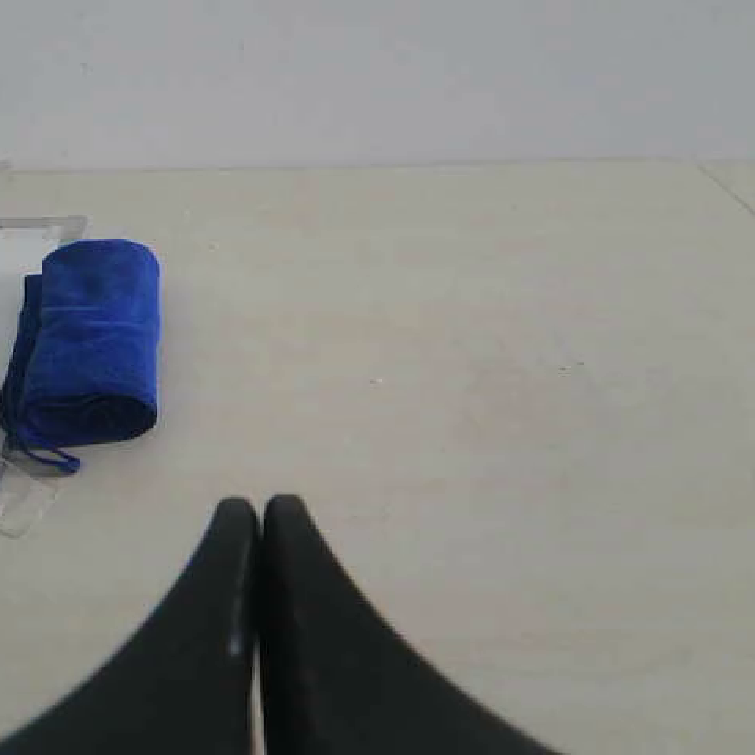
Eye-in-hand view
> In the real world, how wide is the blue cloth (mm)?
79 millimeters
